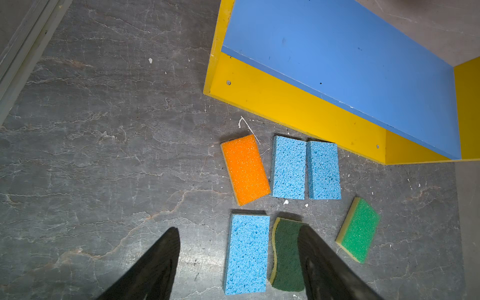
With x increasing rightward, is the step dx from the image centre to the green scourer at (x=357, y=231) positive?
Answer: Yes
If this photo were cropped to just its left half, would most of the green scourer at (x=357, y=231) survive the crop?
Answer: No
